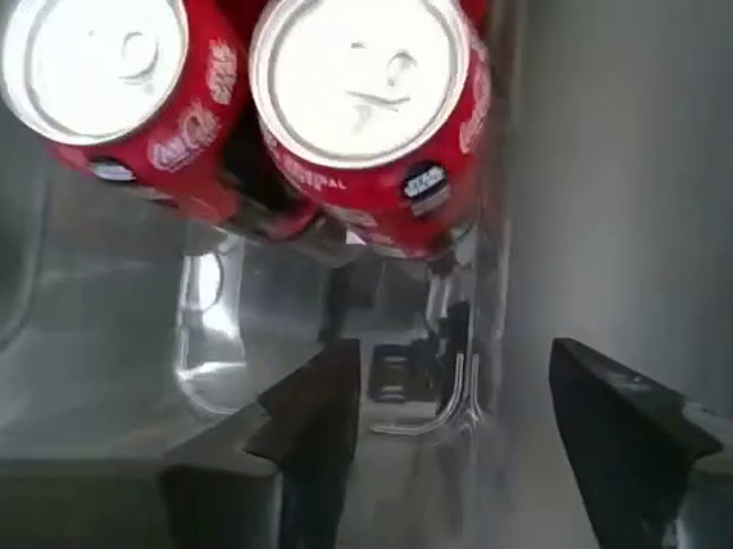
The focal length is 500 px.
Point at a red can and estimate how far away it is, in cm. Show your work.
Pixel: (355, 92)
Edge pixels: (260, 128), (483, 128)
Size in the image = 483 − 260 = 223 px
Physical size ≈ 5.7 cm
Distance = focal length × physical size ÷ size in the image = 500 × 5.7 ÷ 223 = 12.8 cm
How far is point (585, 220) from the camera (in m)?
0.24
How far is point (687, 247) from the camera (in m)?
0.23
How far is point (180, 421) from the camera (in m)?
0.25
